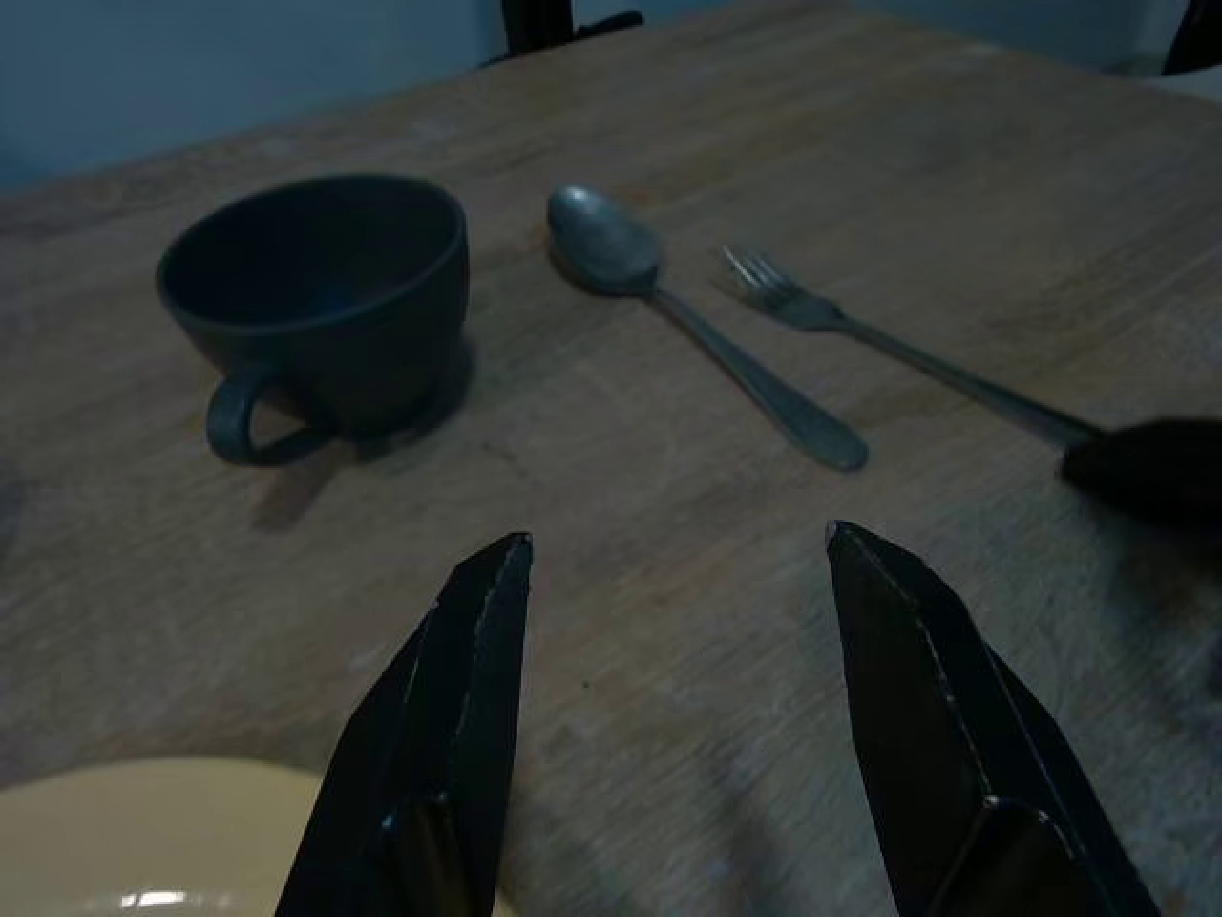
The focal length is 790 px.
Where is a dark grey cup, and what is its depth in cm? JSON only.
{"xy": [319, 344], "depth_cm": 23.2}
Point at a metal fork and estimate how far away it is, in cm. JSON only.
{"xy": [774, 295], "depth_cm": 33.7}
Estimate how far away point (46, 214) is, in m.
0.457
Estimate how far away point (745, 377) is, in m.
0.297
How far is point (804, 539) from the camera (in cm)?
24.2
